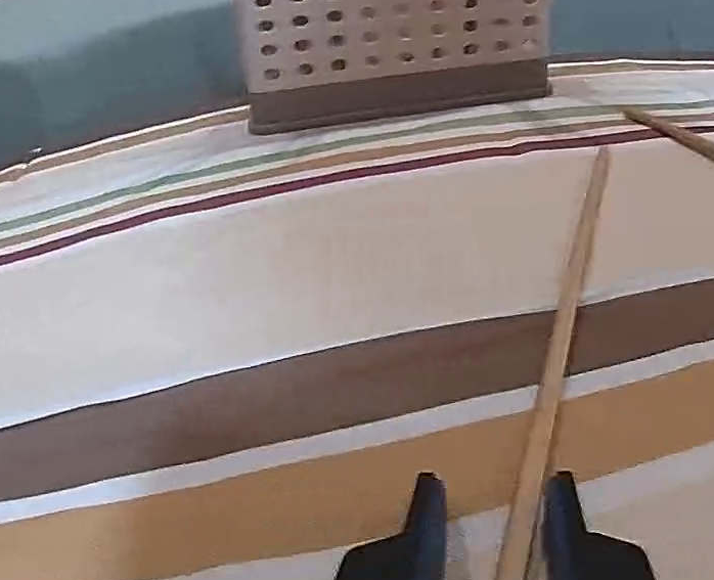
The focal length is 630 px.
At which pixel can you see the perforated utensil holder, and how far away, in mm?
[385,6], 319 mm

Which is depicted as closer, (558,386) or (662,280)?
(558,386)

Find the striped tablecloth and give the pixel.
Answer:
[88,313]

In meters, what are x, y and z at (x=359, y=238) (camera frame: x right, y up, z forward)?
(0.001, 0.019, 0.231)

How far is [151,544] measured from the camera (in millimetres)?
128

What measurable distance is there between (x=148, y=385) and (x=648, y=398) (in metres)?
0.137

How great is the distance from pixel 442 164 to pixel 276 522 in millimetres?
194

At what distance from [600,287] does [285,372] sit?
0.098m

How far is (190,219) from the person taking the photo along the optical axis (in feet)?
0.881

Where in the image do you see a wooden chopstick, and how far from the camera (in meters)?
[559,374], 0.152 meters

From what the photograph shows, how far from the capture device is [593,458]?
130 millimetres

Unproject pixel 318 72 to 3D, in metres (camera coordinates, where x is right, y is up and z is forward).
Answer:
(-0.025, 0.121, 0.337)

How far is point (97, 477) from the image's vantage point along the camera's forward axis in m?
0.148

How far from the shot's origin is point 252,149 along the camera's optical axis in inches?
13.04

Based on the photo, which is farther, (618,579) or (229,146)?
(229,146)

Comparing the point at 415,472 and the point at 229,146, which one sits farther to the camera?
the point at 229,146

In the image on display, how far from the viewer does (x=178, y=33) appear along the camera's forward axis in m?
0.509

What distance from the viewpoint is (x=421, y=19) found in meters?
0.325

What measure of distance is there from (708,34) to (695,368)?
1.844 feet

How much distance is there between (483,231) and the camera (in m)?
0.223
